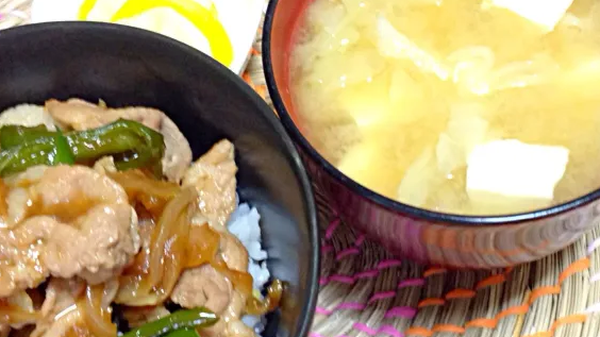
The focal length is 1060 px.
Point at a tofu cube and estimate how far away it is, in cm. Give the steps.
Position in the image: (514, 174)
Endpoints: (467, 182), (565, 167)
Size in the image = √((565 - 467)² + (182 - 167)²) = 99 px
True size ≈ 2.6 cm
Depth = focal length · true size / size in the image = 1060 · 2.6 / 99 = 27.8 cm
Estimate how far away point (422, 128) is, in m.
0.29
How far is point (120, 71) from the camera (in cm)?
28.8
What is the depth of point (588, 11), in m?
0.30
